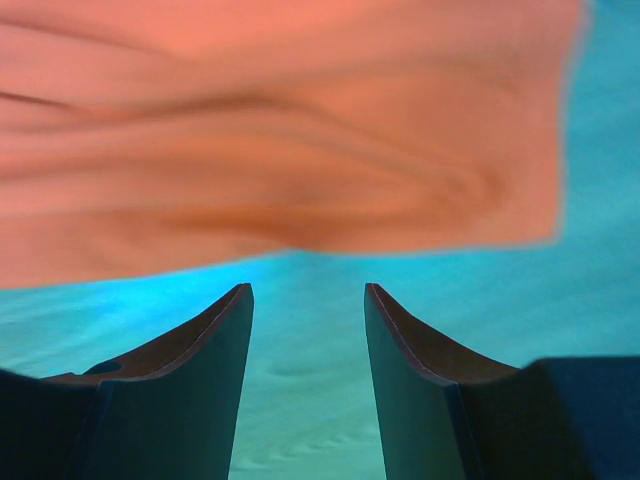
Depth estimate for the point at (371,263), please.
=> 210 mm
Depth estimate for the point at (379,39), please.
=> 169 mm
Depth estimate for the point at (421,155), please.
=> 189 mm
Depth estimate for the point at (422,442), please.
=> 66 mm
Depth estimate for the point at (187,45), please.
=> 165 mm
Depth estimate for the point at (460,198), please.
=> 199 mm
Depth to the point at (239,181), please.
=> 188 mm
